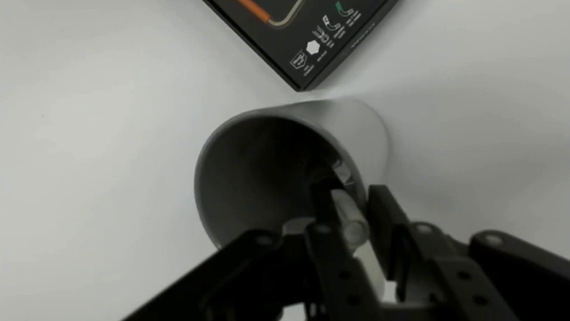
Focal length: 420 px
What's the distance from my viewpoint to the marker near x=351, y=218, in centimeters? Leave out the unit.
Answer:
15.1
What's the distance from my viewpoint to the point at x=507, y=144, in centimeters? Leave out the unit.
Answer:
28.5
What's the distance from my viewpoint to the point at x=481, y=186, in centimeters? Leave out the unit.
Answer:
29.5
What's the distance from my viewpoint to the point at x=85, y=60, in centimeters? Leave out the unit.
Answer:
35.0
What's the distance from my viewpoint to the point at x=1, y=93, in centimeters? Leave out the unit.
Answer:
37.9
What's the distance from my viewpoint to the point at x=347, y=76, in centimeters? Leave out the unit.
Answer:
30.0
